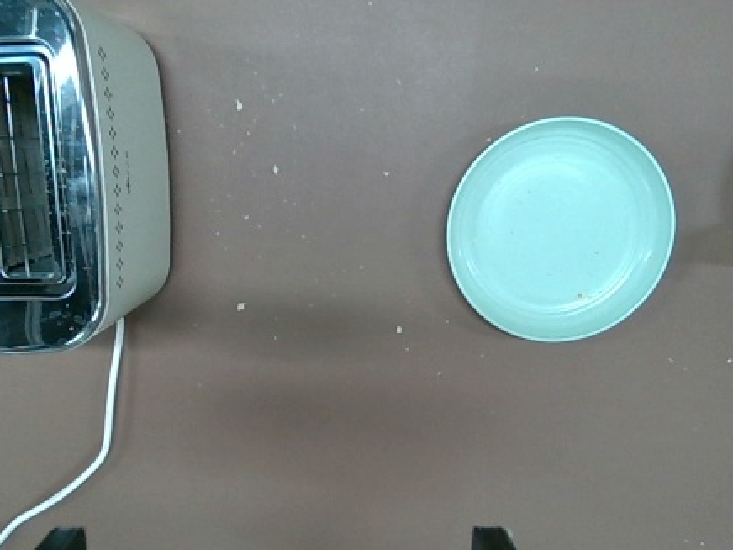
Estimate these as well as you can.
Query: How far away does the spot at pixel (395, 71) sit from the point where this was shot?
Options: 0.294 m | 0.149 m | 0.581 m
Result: 0.581 m
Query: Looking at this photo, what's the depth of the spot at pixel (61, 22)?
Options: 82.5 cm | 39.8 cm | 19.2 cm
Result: 39.8 cm
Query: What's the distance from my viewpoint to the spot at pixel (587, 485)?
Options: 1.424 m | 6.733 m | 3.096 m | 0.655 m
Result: 0.655 m
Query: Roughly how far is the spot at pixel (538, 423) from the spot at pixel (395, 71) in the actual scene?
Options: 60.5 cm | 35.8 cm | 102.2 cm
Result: 35.8 cm
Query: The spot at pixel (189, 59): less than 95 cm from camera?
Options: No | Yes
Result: Yes
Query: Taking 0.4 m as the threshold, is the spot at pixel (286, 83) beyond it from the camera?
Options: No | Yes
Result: Yes
